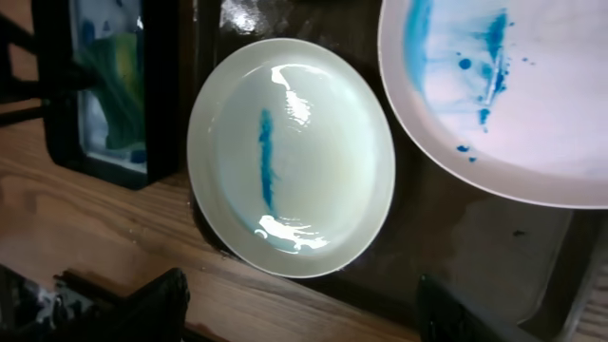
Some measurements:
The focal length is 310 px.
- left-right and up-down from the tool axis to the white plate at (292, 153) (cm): 0.8 to the left, 2.1 down
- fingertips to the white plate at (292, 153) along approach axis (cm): 16.1
